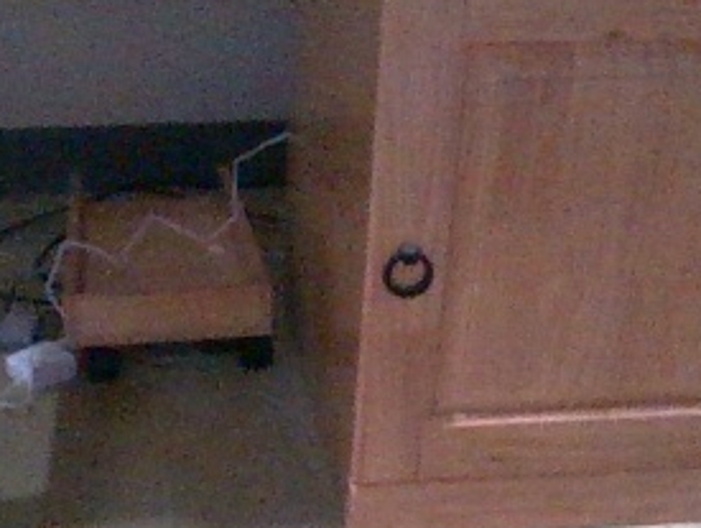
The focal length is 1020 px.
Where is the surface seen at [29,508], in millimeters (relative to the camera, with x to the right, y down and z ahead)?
(-324, 246, 979)

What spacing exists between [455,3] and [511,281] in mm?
234

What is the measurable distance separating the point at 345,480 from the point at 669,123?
16.45 inches

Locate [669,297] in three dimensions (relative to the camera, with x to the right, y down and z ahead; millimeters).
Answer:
(273, 32, 915)

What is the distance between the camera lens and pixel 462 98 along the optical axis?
0.814m

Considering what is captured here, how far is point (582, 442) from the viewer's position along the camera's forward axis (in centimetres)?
95.6

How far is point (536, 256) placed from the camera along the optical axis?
87.8cm

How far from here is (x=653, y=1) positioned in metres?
0.811

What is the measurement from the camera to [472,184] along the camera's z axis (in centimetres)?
84.5

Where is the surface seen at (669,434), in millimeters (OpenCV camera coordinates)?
(295, 161, 967)

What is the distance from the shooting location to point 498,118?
0.826m

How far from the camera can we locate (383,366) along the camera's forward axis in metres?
0.895

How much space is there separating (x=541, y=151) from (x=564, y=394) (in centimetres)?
22.7

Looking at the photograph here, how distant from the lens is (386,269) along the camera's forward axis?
0.859m

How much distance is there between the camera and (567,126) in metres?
0.839
